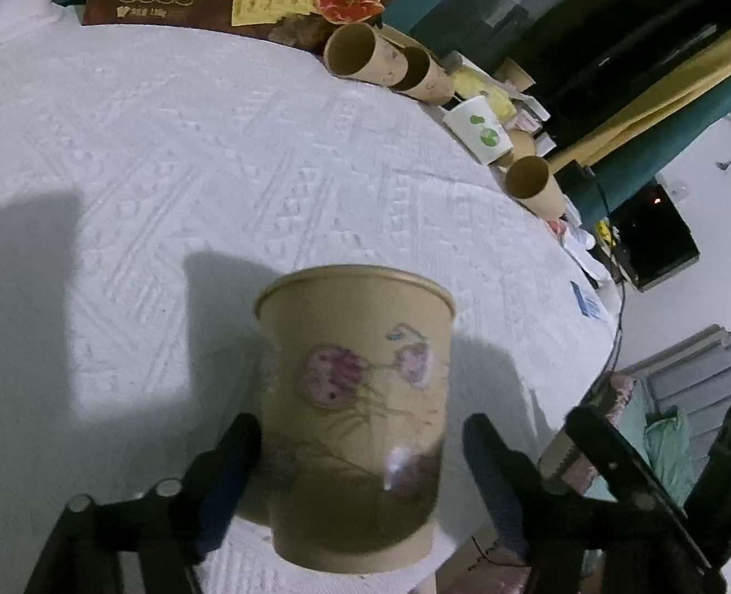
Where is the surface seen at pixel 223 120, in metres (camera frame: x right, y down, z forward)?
(-0.093, -0.120, 0.191)

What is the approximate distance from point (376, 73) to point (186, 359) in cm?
35.7

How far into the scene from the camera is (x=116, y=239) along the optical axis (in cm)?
11.7

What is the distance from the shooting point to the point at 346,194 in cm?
21.9

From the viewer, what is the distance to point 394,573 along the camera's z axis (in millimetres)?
115

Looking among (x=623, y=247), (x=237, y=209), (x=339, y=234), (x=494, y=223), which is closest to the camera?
(x=237, y=209)

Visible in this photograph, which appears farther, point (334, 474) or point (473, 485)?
point (473, 485)

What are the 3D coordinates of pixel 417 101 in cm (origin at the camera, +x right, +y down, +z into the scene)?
(7.2, -27.5, 41.4)

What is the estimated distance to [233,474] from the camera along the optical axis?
79mm

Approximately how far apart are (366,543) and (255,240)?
0.458ft

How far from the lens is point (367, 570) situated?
2.65 inches

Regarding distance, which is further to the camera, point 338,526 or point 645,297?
point 645,297

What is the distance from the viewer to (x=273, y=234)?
169mm

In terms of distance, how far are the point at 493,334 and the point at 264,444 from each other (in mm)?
197

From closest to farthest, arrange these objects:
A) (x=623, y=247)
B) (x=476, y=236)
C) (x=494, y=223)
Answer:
1. (x=476, y=236)
2. (x=494, y=223)
3. (x=623, y=247)

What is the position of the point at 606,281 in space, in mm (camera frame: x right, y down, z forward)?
(429, -39, 493)

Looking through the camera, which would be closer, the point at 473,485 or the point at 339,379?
the point at 339,379

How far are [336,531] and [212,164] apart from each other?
185 millimetres

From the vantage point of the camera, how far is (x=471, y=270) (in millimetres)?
263

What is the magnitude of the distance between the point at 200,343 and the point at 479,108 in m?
0.420

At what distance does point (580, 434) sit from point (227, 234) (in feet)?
0.670

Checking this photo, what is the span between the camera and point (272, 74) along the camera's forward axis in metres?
0.255

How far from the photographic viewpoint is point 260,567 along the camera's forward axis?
0.090 m
